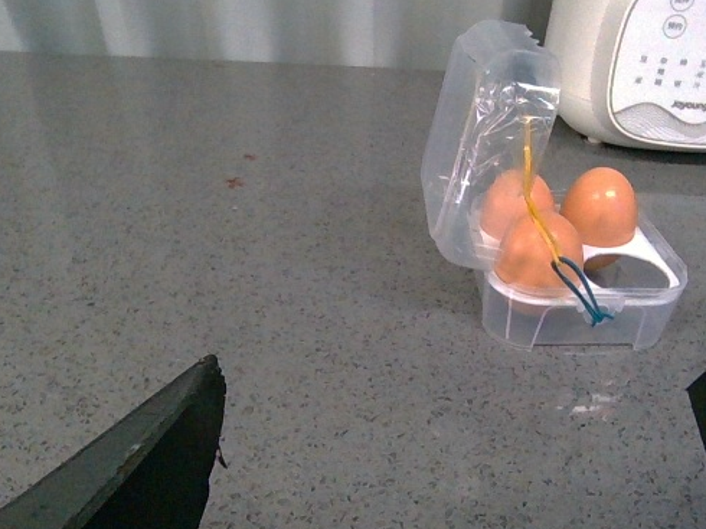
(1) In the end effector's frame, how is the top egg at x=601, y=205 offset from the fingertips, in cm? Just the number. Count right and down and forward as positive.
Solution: (9.2, 5.6, 19.2)
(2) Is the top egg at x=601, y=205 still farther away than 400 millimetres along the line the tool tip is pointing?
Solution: no
